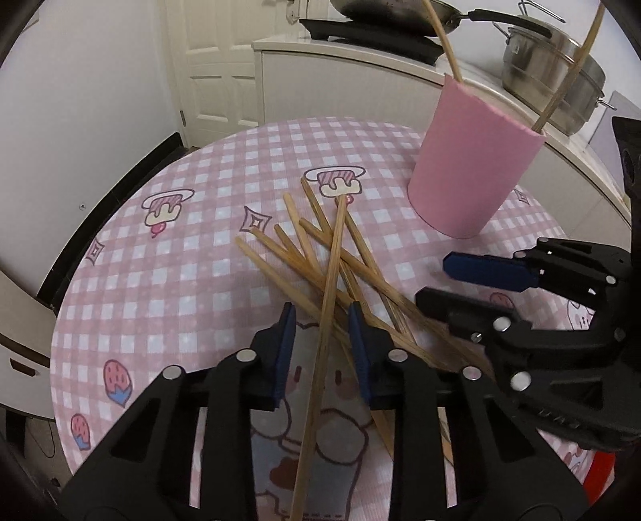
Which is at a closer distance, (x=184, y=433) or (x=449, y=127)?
(x=184, y=433)

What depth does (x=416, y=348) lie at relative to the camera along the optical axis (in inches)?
5.14

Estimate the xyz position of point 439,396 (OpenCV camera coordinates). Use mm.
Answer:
(36, 46, 60)

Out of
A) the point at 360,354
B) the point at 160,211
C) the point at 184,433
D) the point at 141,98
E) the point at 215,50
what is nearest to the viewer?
the point at 184,433

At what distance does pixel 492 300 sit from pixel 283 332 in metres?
0.15

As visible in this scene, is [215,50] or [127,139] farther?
[127,139]

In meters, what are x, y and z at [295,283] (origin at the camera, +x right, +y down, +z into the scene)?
(-0.016, 0.022, 0.151)

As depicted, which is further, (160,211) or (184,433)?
(160,211)

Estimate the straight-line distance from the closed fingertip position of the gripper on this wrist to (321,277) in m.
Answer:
0.03

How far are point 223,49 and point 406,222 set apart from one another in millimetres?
1190

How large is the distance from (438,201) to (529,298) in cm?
11.9

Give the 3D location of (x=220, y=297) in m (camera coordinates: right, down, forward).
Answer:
(-0.063, 0.031, 0.142)

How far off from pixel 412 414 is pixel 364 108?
450mm

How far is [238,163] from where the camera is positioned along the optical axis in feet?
0.71

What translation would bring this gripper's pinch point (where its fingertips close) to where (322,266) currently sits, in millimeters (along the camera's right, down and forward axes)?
(0, -23, 29)

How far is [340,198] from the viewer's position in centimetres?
19.3

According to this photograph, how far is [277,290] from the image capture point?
0.15 meters

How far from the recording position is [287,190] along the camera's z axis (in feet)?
0.65

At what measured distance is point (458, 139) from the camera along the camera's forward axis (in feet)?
0.42

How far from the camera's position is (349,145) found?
24.0 cm

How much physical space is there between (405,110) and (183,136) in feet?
4.98

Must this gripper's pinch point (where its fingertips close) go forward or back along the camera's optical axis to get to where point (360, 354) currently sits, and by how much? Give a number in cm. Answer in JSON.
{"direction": "back", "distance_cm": 4.9}

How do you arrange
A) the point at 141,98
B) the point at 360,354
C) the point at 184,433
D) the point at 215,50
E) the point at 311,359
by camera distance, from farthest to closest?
the point at 141,98, the point at 215,50, the point at 311,359, the point at 360,354, the point at 184,433

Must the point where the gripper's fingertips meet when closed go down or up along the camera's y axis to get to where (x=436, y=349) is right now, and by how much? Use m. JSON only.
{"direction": "down", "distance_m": 0.028}

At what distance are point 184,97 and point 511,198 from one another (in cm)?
156.2

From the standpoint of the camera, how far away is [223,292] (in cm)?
14.4

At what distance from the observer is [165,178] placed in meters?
0.20
